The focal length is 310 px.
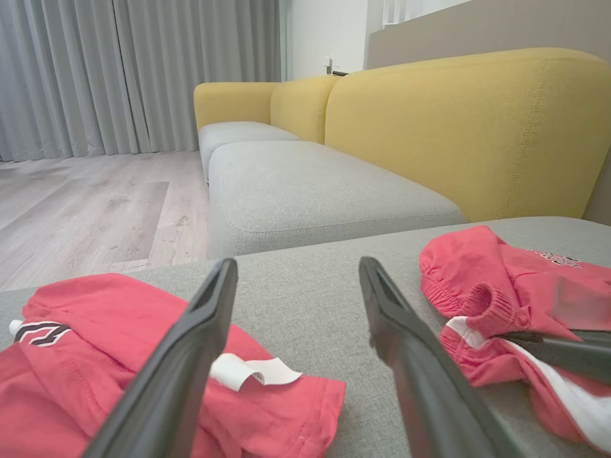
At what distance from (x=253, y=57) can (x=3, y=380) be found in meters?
3.603

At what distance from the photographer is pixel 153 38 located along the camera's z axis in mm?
2889

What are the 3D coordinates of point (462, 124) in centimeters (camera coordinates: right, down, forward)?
(39.3, -26.0, 79.4)

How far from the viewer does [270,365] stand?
193 mm

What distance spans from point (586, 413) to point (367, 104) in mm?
1218

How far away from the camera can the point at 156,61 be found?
9.708 feet

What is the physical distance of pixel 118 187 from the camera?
79.42 inches

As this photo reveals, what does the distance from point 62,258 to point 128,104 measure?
2439mm

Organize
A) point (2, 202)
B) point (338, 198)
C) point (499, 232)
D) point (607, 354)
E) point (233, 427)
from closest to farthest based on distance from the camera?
point (233, 427) < point (607, 354) < point (499, 232) < point (338, 198) < point (2, 202)

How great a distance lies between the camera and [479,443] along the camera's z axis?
0.181 ft

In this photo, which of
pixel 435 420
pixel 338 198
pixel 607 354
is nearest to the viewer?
pixel 435 420

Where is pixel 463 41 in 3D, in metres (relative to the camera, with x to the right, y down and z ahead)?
(0.573, -0.682, 1.153)

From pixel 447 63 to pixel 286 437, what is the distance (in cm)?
103.3

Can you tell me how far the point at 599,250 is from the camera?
0.425 m

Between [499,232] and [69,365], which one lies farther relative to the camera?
[499,232]

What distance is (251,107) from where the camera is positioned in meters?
2.593

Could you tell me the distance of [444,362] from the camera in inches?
2.64

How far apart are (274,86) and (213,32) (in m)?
1.080

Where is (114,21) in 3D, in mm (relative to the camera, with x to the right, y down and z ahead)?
(-1710, -1873, 2745)

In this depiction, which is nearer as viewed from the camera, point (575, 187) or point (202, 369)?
point (202, 369)

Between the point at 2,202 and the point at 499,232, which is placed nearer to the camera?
the point at 499,232

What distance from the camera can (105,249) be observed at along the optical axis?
1.209m

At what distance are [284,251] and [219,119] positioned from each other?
2487 mm
